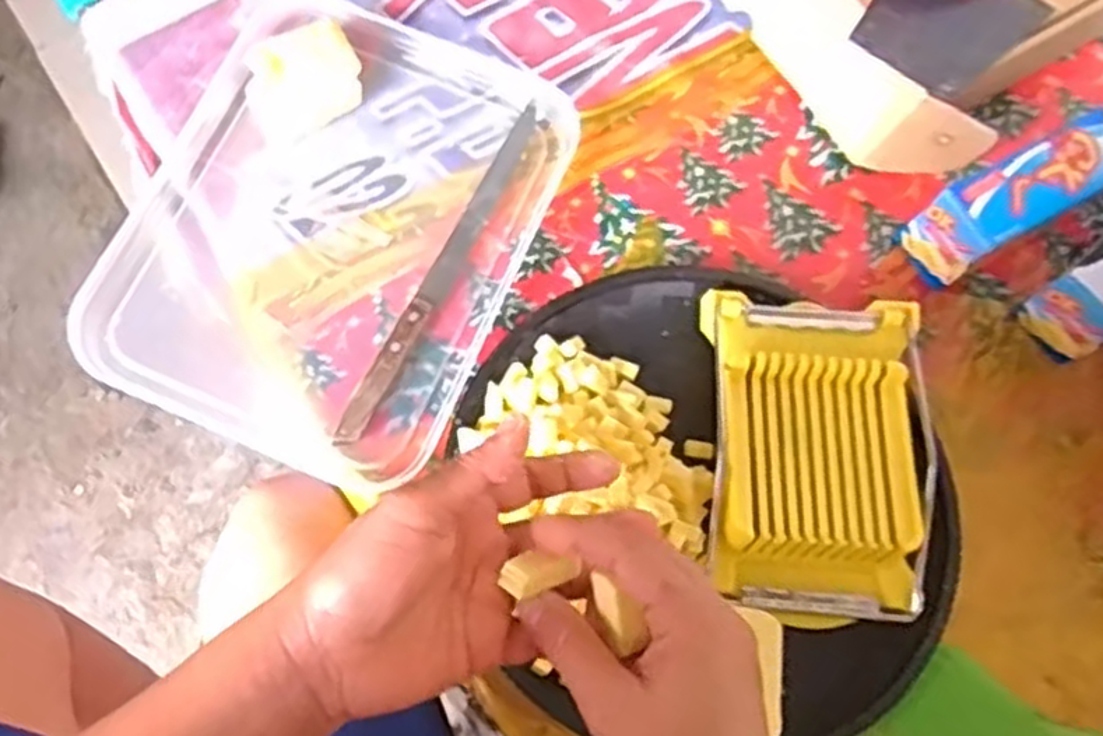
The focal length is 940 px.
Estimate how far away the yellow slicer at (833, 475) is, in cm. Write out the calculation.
Edges: (816, 304), (816, 618)
Real span: about 18.5 cm
Span in pixels = 618 - 304 = 314 px
Depth = focal length * real span / span in pixels = 940 * 18.5 / 314 = 55.4 cm
